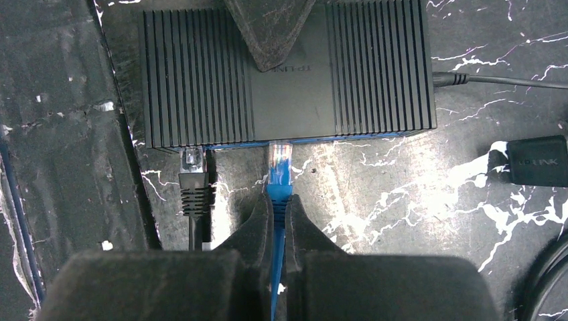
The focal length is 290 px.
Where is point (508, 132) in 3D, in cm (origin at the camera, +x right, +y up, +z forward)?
(13.3, 1.9, 17.0)

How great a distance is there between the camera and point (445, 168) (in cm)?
16.8

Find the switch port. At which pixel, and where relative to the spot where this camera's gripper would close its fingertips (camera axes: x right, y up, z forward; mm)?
[280, 142], offset (0, 29, -6)

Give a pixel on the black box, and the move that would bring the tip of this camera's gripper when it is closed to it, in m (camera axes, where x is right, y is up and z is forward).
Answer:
(201, 73), offset (-0.037, 0.061, -0.015)

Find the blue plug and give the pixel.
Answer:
(280, 166)

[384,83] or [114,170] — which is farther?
[114,170]

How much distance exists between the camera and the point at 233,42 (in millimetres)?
137

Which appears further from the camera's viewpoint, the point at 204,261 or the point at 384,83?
the point at 384,83

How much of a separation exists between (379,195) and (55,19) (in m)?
0.207

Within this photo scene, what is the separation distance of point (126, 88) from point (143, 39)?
3.7 cm

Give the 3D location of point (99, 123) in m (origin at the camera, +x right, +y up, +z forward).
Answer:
(-0.103, 0.022, 0.160)

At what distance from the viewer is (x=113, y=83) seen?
0.161 m

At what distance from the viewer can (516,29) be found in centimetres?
17.2

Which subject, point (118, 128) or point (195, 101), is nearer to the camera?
point (195, 101)

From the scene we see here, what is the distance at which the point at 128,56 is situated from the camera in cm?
15.9

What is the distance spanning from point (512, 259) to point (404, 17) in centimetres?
15.1

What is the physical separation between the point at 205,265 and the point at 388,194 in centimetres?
14.9

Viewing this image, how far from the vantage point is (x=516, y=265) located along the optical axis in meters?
0.169

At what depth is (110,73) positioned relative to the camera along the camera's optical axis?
0.529 feet

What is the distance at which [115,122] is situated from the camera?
16.1 centimetres
